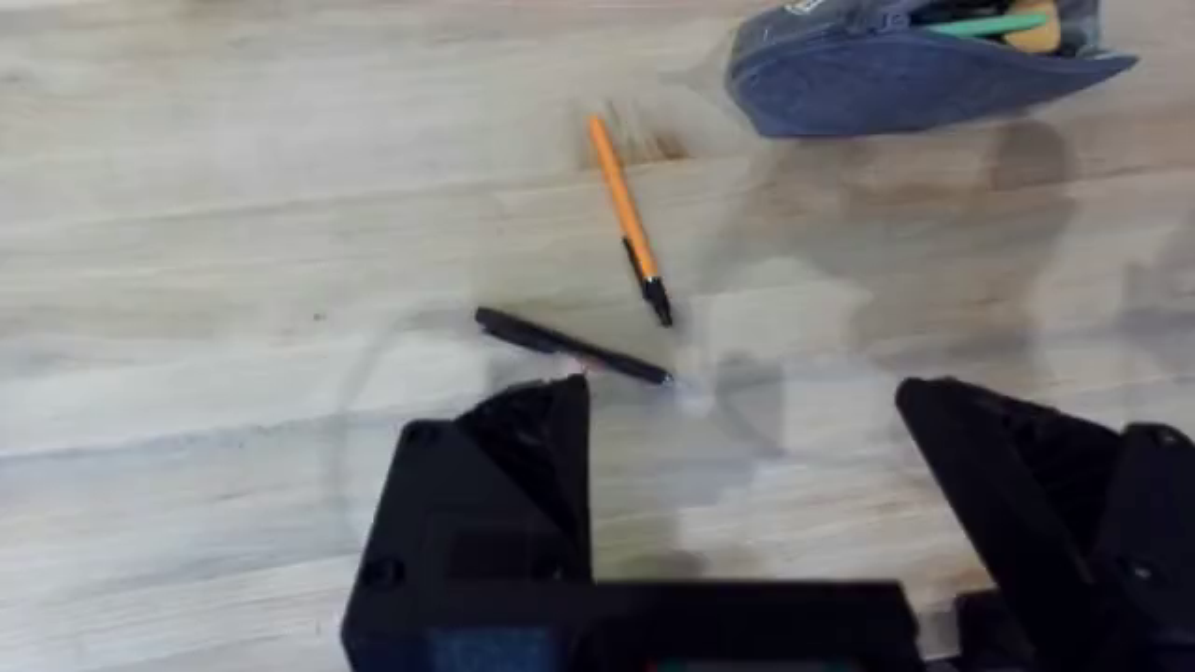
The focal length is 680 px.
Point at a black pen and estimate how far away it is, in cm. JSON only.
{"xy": [508, 327], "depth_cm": 43.3}
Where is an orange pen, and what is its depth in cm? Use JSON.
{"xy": [637, 245], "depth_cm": 43.9}
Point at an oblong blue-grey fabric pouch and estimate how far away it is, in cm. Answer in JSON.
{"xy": [841, 71], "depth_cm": 38.9}
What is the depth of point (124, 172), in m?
0.423
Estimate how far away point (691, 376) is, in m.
0.450
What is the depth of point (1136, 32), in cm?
47.6
